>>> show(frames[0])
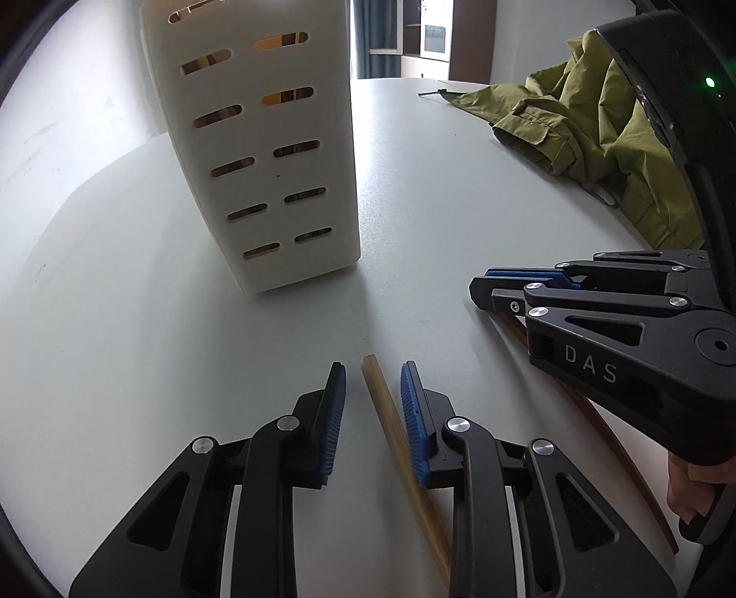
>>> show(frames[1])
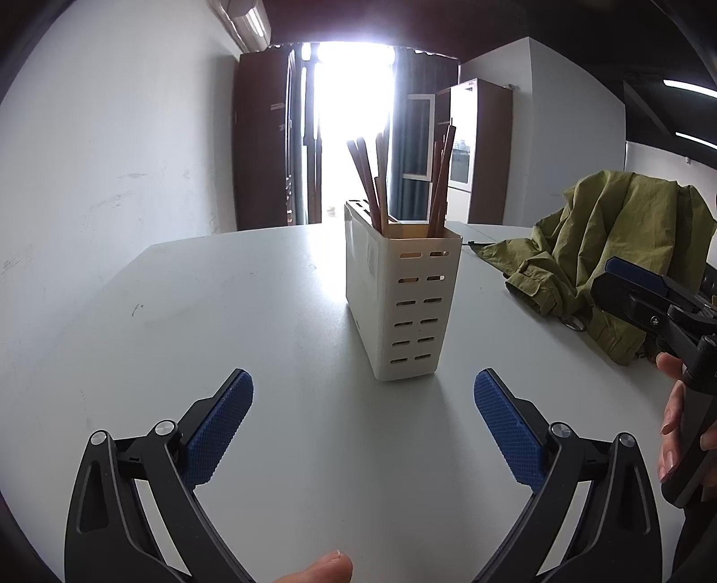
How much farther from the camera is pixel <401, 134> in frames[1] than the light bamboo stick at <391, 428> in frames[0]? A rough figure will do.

264 cm

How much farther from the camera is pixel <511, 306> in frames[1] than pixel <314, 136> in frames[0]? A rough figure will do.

36 cm

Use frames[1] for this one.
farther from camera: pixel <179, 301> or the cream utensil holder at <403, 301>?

pixel <179, 301>

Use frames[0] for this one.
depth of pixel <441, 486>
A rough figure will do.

6 cm

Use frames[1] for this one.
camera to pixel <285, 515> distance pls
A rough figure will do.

16 cm

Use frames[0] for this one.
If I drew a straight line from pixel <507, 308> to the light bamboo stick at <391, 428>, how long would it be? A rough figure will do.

7 cm

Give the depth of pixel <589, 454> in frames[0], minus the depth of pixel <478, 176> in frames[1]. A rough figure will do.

-198 cm

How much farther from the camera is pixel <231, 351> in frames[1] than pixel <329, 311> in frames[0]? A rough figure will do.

18 cm

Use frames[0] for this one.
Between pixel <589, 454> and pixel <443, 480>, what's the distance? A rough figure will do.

10 cm

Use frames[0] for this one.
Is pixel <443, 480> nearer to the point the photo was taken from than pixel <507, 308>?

yep

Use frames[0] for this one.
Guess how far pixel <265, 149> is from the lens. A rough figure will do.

9 cm

